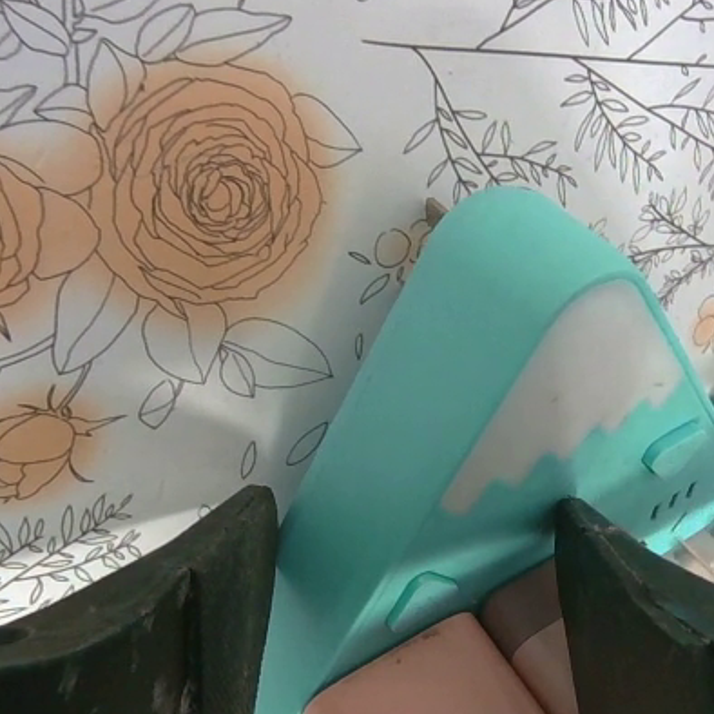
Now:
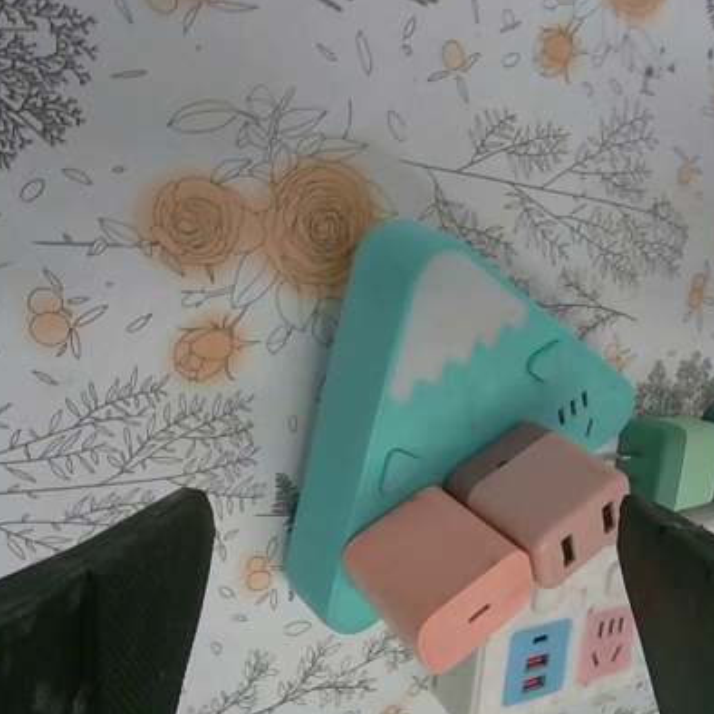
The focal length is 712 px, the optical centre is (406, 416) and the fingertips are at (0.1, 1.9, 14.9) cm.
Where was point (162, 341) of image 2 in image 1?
out of view
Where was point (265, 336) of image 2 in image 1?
[134, 405]
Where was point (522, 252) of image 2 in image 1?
[588, 180]
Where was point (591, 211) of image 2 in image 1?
[709, 88]
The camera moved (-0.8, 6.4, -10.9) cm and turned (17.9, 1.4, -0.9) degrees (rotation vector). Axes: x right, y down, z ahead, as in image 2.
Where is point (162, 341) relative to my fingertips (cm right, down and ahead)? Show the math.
Same point in image 1: out of view, so can't triangulate
Depth by eye ≈ 21.8 cm
Right of the camera = (x − centre x) × depth / focal length = (162 − 406) × 21.8 / 712 = -7.5 cm
Down from the camera = (y − centre y) × depth / focal length = (341 − 416) × 21.8 / 712 = -2.3 cm
From the fingertips = (right, down, depth) − fingertips = (-7.5, -2.3, 21.8) − (0.1, 1.9, 14.9) = (-7.6, -4.2, 6.9) cm
Between the fingers? no
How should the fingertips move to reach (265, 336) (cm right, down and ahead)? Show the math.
Same point in image 1: (134, 405)
Lens distortion: small
With the camera's turn undone = (134, 405) rotated by (-17.9, -1.4, 0.9) degrees = (99, 630)
Parallax in y = 630 − 336 = 294 px
Pixels from centre = 630 − 416 = 214 px
Depth = (focal length × move down − pixels from centre × move ahead) / parallax = (712 × 6.4 − 214 × (-10.9)) / 294 = (4556.8 − (-2332.6)) / 294 = 6889.4 / 294 = 23.4 cm
Right of the camera = (x − centre x) × depth / focal length = (265 − 406) × 23.4 / 712 = -4.6 cm
Down from the camera = (y − centre y) × depth / focal length = (336 − 416) × 23.4 / 712 = -2.6 cm
From the fingertips = (right, down, depth) − fingertips = (-4.6, -2.6, 23.4) − (0.1, 1.9, 14.9) = (-4.7, -4.5, 8.5) cm
Between the fingers? no
